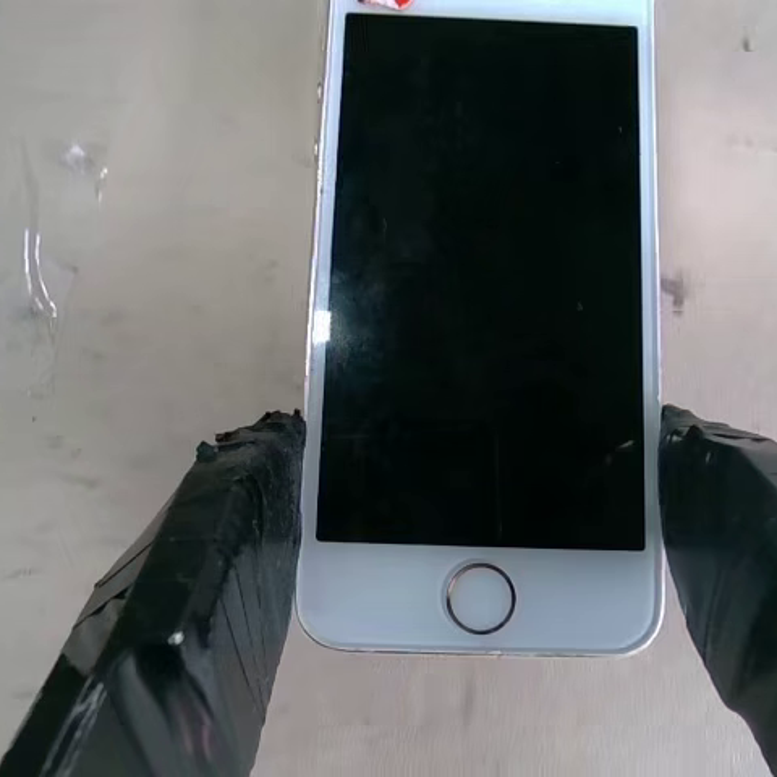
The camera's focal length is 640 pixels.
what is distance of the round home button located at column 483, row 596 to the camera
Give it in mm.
The camera is 94mm from the round home button located at column 483, row 596.
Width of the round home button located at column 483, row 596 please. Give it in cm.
The round home button located at column 483, row 596: about 1.1cm.
